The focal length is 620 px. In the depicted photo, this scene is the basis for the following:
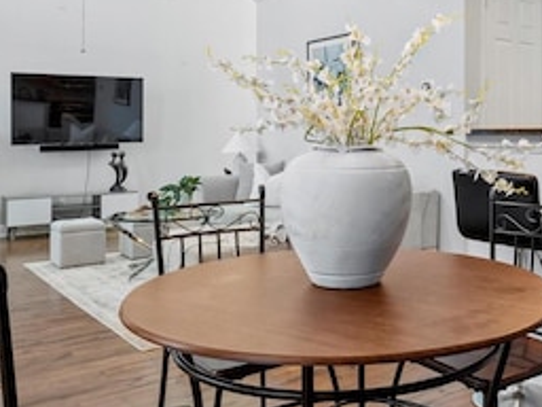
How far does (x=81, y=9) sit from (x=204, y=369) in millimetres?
7226

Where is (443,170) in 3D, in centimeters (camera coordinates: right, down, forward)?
(130, -24, 447)

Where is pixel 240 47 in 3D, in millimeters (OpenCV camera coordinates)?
(-390, -2246, 8971)

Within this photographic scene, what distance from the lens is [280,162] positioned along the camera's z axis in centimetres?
678

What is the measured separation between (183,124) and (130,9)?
1.59m

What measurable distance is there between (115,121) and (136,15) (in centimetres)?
140

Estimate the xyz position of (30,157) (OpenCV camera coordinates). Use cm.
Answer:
(-268, -57, 789)

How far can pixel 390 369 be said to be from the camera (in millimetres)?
3074

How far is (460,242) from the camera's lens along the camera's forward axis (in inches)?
161

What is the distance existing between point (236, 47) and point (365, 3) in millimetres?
3723

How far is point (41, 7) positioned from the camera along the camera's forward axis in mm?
7775

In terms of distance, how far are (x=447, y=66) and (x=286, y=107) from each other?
332 centimetres

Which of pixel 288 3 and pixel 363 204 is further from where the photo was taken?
pixel 288 3

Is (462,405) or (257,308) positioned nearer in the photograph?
(257,308)

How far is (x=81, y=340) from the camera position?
3905mm

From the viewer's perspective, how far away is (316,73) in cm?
150

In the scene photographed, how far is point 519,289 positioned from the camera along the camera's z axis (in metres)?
1.50

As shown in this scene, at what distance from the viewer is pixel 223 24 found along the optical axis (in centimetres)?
880

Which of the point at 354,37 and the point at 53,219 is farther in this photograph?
the point at 53,219

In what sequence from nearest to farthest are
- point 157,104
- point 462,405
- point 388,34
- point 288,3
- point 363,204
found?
point 363,204
point 462,405
point 388,34
point 288,3
point 157,104

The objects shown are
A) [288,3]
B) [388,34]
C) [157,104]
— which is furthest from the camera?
[157,104]

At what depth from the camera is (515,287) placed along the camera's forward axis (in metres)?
1.52

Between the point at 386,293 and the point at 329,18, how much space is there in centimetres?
493
